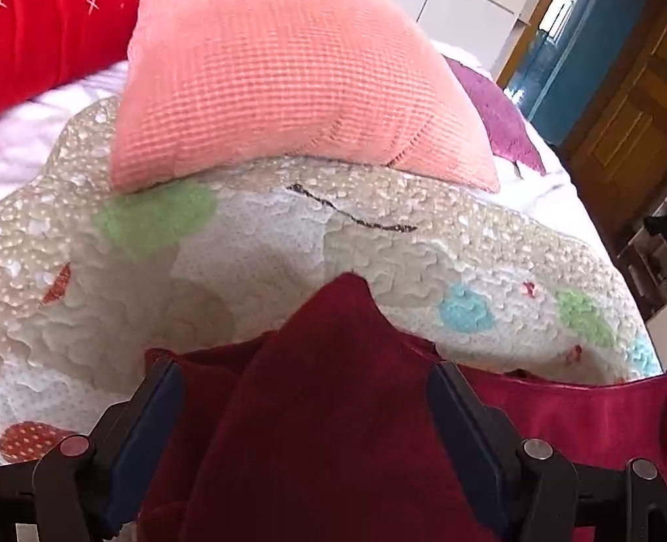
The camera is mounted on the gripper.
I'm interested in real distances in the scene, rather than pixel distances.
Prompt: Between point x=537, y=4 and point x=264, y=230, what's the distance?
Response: Around 103.1 in.

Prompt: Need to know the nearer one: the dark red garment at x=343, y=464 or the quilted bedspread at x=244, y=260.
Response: It looks like the dark red garment is nearer.

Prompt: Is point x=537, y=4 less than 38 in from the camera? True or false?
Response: false

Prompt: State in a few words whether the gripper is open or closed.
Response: It is open.

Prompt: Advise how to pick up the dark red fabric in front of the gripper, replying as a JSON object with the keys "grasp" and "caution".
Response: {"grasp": "pinch a raised fold of the fabric between the fingers and lift slowly", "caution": "avoid catching the bedspread underneath"}

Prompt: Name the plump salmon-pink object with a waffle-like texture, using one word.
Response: Pillow

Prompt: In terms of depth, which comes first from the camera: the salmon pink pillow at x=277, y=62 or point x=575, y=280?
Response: Closer: the salmon pink pillow at x=277, y=62

